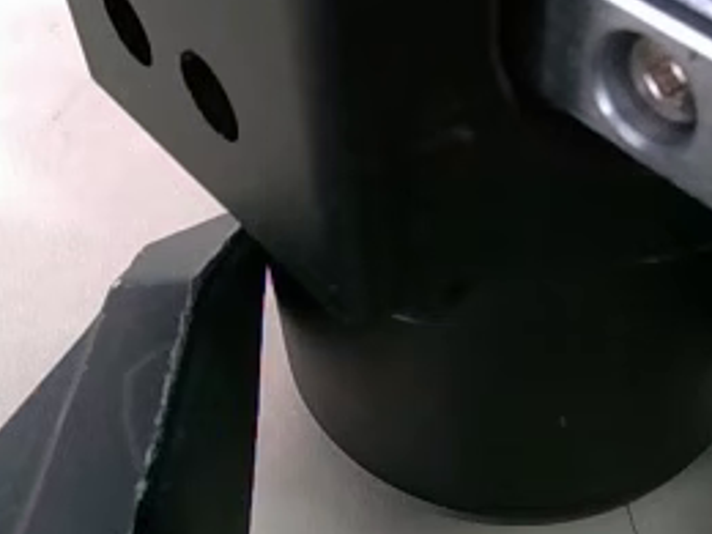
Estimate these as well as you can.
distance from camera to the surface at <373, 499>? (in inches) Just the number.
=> 4.0
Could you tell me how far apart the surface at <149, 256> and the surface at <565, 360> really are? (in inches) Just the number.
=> 1.3
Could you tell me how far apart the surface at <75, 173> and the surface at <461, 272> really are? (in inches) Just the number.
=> 2.9
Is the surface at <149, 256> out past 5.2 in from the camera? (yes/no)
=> No.
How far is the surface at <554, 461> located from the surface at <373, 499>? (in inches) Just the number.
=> 0.7
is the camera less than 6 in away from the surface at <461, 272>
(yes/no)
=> Yes.
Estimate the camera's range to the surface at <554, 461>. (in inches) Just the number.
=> 3.6
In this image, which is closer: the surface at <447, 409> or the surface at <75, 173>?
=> surface at <447, 409>
